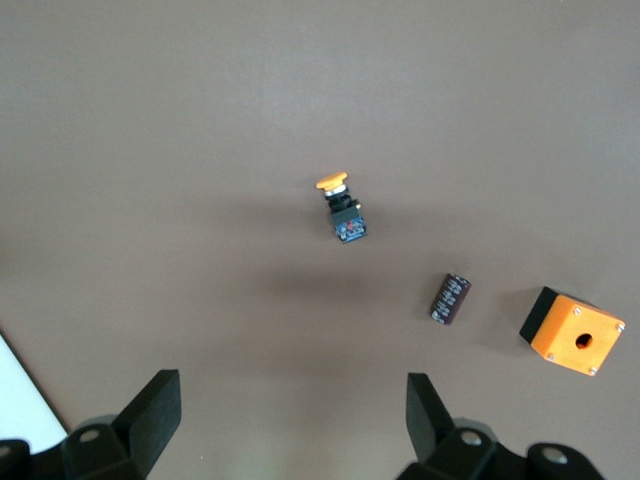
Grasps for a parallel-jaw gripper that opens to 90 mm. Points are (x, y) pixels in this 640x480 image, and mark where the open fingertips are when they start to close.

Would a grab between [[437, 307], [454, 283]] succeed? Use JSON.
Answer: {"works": false, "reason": "too_narrow"}

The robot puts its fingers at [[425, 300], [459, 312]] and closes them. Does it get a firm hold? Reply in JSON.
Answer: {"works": true}

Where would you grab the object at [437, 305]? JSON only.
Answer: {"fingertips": [[433, 323], [460, 268]]}

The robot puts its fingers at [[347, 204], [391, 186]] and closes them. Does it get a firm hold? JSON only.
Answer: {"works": false, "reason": "finger_hits_object"}

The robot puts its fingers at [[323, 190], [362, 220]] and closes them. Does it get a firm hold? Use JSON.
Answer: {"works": false, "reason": "too_narrow"}

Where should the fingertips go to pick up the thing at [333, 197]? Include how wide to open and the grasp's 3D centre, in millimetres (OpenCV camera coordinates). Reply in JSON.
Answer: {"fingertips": [[321, 215], [365, 197]], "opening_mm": 58, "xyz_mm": [26, -43, 478]}

